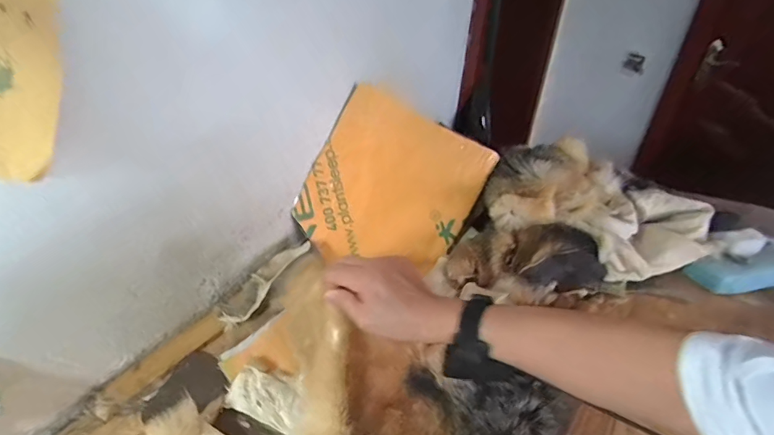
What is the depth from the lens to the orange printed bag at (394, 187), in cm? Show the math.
Edges: (410, 105), (327, 260)
Physical size across the line of sight ≈ 32.3 cm
Apparent size = √((410 - 327)² + (260 - 105)²) = 176 px
Focal length ≈ 470 px
Depth = focal length × physical size / apparent size = 470 × 32.3 / 176 = 86.3 cm
